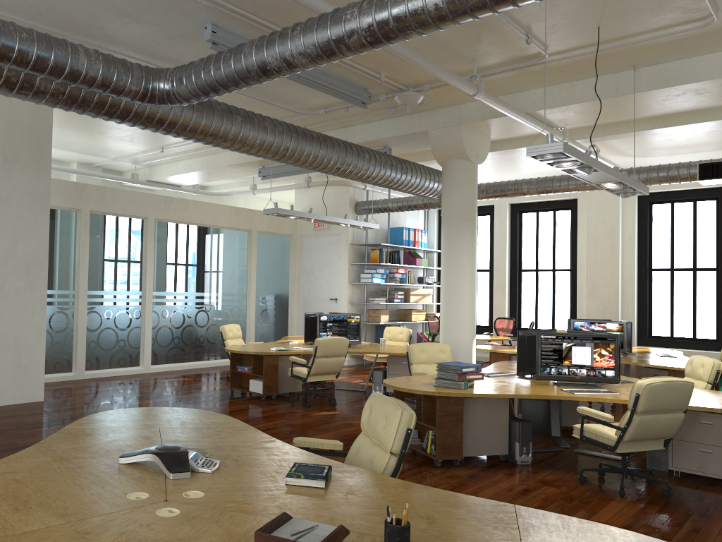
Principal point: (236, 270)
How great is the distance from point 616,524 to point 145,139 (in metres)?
9.48

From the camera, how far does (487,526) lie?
8.25ft

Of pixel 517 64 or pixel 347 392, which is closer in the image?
pixel 517 64

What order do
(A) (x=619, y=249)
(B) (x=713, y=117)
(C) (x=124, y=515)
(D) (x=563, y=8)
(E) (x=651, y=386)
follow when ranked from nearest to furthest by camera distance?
(C) (x=124, y=515)
(E) (x=651, y=386)
(D) (x=563, y=8)
(B) (x=713, y=117)
(A) (x=619, y=249)

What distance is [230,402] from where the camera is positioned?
920 centimetres

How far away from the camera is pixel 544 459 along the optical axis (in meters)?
6.40

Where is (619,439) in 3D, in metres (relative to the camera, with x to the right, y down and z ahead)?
(3.21, 1.41, 5.24)

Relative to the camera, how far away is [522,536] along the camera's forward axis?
7.94ft

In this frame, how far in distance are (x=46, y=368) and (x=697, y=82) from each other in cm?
1003

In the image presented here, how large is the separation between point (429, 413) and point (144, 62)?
16.9 ft

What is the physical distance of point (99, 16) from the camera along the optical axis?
6438 mm

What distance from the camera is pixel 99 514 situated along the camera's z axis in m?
2.55

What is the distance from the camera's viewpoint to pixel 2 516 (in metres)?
2.49

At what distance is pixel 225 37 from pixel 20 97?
2270mm

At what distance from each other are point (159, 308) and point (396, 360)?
483 cm

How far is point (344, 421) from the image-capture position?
804 cm

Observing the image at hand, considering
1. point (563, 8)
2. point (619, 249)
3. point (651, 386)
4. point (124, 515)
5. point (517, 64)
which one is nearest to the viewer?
point (124, 515)

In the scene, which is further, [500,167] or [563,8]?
[500,167]

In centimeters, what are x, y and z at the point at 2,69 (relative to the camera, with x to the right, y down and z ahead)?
(-196, -169, 525)

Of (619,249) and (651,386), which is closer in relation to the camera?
(651,386)

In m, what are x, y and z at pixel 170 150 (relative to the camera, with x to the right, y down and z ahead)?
(-1.33, -2.43, 12.65)

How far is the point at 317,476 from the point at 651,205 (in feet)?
45.3

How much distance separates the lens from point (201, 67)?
5.41m
